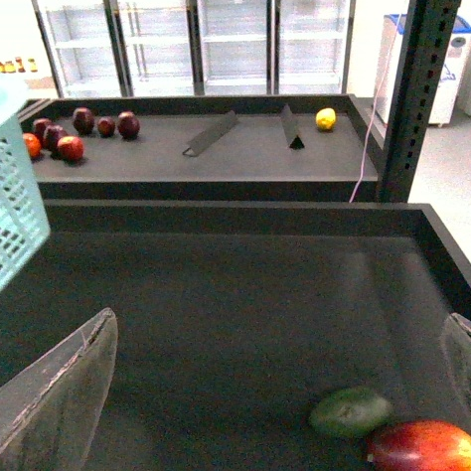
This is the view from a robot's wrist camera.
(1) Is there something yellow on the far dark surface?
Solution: Yes, there is.
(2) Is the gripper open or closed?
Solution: It is open.
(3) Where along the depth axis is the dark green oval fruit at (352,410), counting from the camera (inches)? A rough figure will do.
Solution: ~18 inches
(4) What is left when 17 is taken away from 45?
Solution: Taking 17 away from 45 leaves 28.
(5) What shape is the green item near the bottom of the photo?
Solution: It is a rounded oval.
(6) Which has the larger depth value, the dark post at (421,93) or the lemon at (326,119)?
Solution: the lemon
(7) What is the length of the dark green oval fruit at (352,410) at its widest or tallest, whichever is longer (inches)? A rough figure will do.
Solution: ~3 inches
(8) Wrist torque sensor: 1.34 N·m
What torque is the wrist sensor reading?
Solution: The wrist torque sensor reads 1.34 N·m.
